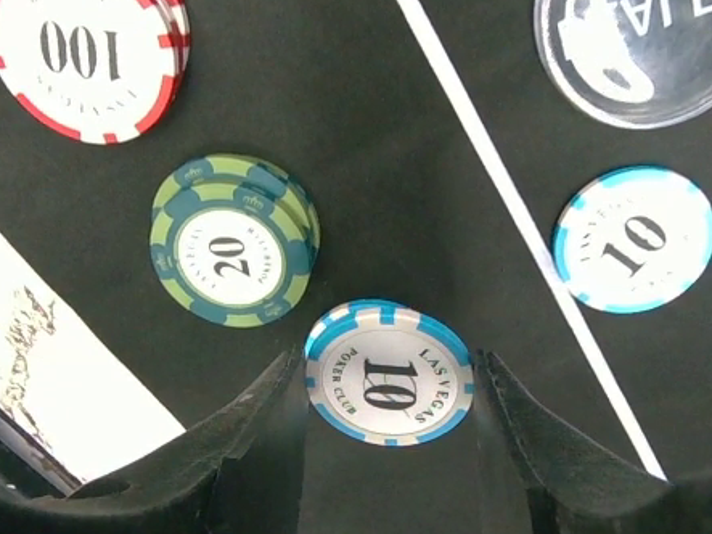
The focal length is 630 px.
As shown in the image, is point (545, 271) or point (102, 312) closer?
point (545, 271)

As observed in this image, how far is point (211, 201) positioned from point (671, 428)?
0.147 metres

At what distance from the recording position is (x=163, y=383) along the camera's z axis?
0.195 meters

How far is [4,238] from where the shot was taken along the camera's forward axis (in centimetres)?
17.8

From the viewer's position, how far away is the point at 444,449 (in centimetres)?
19.5

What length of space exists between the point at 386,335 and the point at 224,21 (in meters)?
0.078

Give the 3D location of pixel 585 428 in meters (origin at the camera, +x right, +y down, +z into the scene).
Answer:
(0.070, 0.049, 0.185)

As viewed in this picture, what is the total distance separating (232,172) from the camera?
153 mm

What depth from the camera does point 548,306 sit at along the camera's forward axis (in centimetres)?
16.7

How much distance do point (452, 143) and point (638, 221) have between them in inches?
1.98

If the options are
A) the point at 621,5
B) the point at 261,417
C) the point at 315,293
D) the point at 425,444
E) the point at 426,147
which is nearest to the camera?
the point at 261,417

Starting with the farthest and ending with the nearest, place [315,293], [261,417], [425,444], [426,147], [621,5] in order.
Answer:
[425,444] > [315,293] > [426,147] > [621,5] > [261,417]

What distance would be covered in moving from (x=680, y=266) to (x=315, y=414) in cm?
9.9

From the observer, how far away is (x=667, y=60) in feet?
0.433

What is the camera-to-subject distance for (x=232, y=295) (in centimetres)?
16.6

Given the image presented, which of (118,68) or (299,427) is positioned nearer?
(299,427)

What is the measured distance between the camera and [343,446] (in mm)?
199

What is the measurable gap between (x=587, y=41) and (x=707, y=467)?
0.454 feet

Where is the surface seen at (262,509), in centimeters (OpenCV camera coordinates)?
(-1.3, 3.4, 8.9)

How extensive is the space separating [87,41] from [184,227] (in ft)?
0.148

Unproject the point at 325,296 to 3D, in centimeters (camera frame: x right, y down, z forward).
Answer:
(-0.8, 0.8, 17.4)

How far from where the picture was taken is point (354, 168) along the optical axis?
0.156 meters

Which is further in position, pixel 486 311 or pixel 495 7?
pixel 486 311
